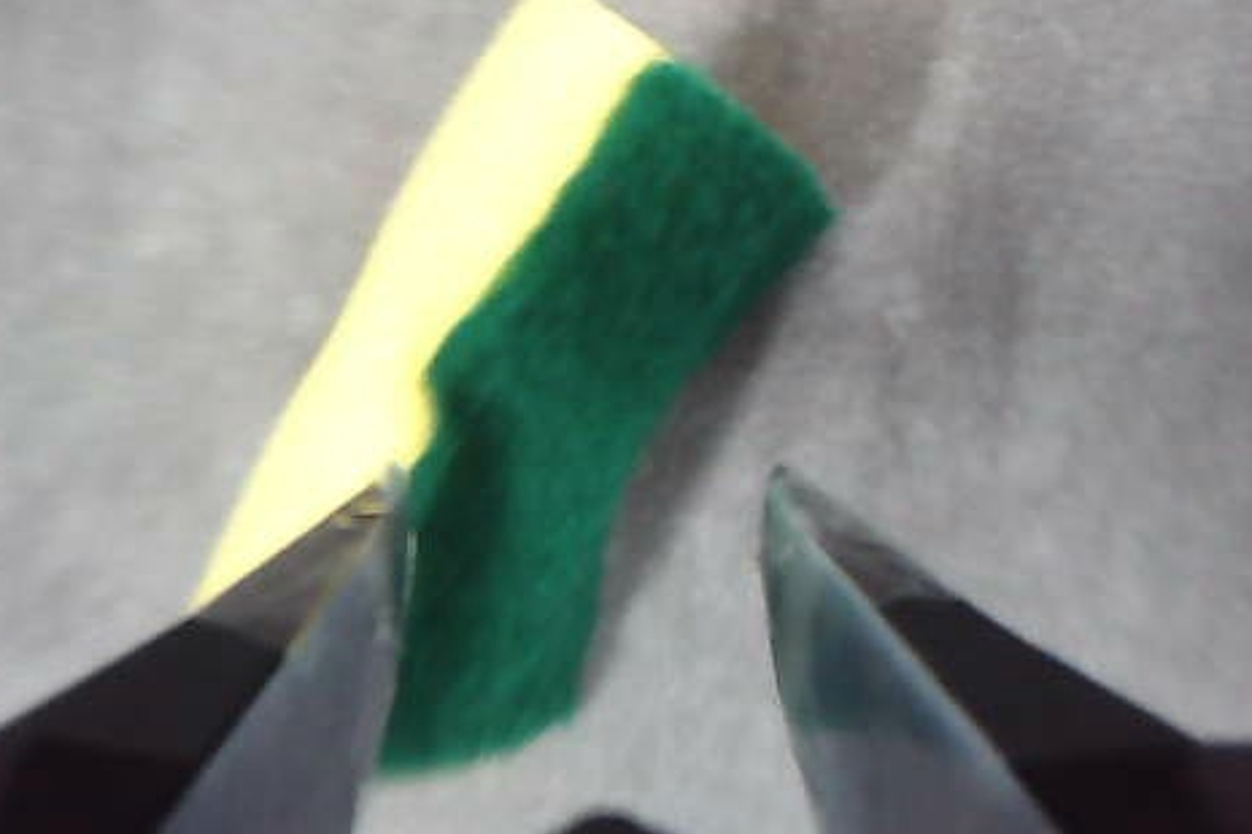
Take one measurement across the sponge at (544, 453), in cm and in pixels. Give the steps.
Actual size ≈ 9.8 cm
Endpoints: (384, 758), (730, 102)
Apparent size = √((730 - 384)² + (758 - 102)²) = 742 px
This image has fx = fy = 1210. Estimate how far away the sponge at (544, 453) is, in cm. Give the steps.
Depth = focal length × actual size / apparent size = 1210 × 9.8 / 742 = 16.0 cm
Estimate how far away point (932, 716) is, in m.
0.09
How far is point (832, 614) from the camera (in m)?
0.11
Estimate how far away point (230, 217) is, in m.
0.24
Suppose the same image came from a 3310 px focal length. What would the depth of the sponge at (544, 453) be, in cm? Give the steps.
Depth = focal length × actual size / apparent size = 3310 × 9.8 / 742 = 43.7 cm
